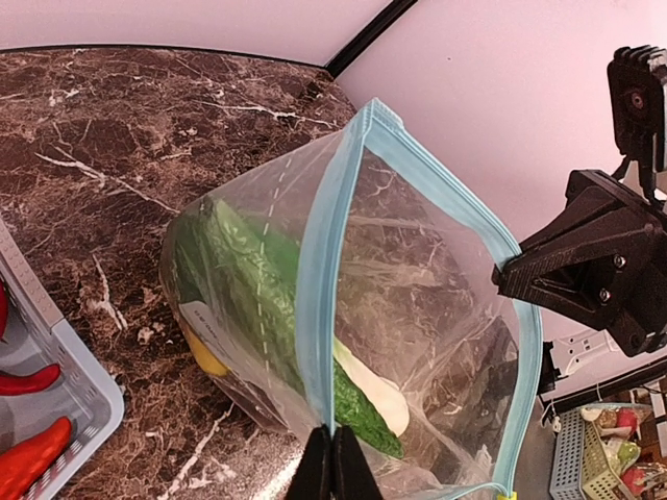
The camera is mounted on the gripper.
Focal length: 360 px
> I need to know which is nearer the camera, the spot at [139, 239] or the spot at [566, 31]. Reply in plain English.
Between the spot at [139, 239] and the spot at [566, 31], the one that comes first in depth is the spot at [139, 239].
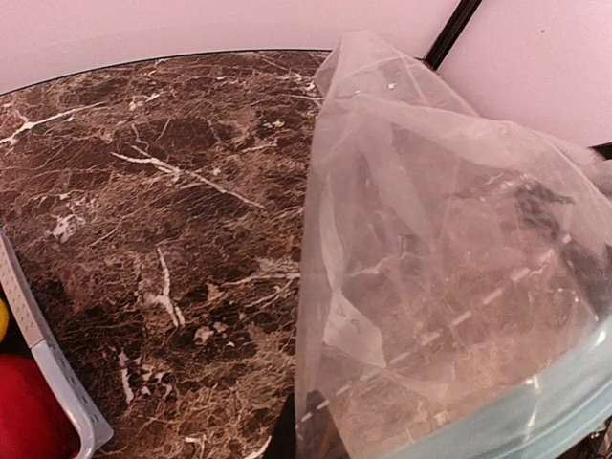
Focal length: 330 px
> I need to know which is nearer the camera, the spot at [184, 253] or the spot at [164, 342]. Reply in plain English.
Between the spot at [184, 253] and the spot at [164, 342], the one that comes first in depth is the spot at [164, 342].
